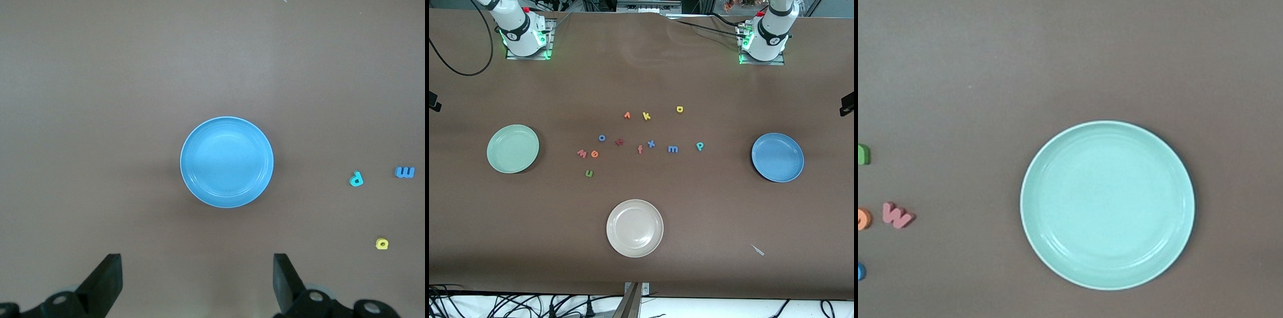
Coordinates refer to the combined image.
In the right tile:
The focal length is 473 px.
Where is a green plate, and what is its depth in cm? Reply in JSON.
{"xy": [1107, 204], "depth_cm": 55.7}
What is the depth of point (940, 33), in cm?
52.8
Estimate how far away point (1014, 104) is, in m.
0.542
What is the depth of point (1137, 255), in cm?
56.7
